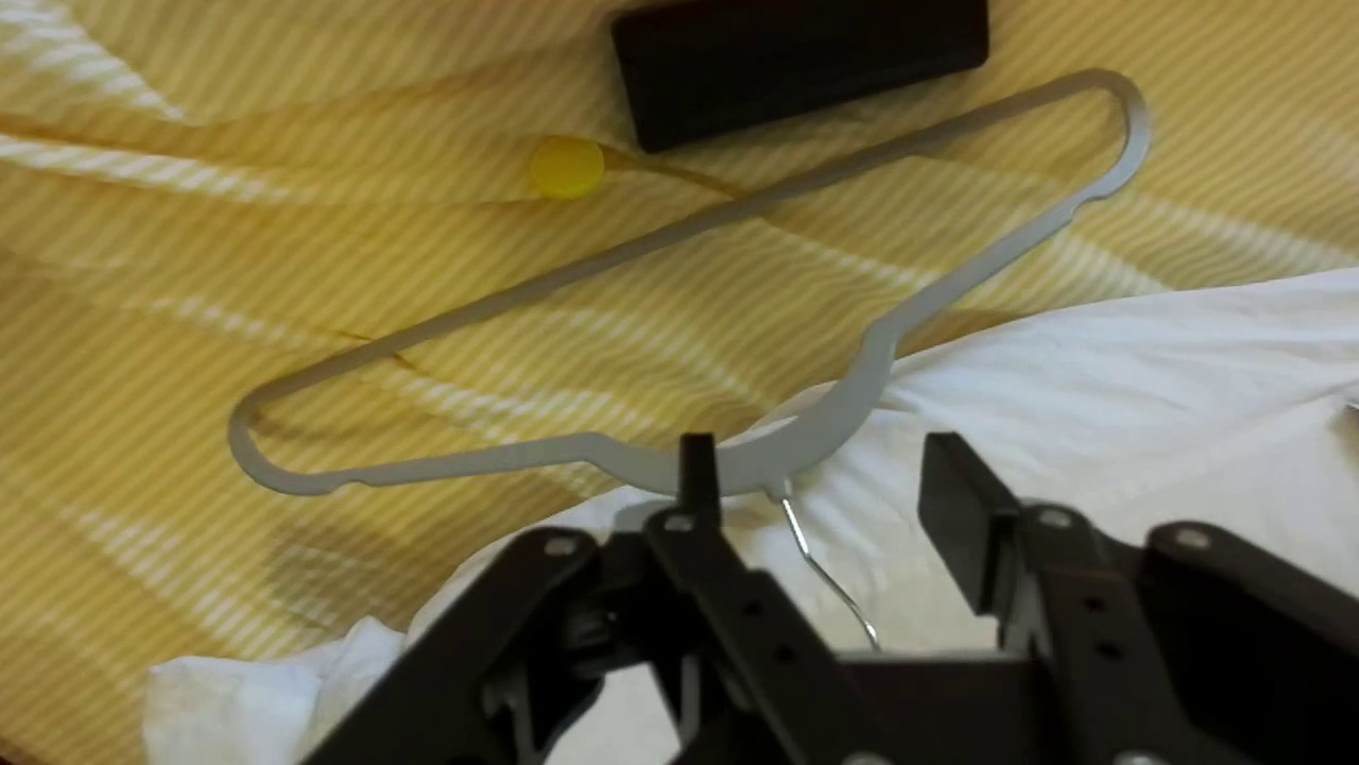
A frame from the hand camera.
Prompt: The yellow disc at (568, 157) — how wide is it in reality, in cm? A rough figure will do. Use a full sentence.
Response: The span of the yellow disc at (568, 157) from edge to edge is 3 cm.

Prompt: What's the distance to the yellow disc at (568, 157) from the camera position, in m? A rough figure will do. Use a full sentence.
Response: The range from the camera to the yellow disc at (568, 157) is 0.33 m.

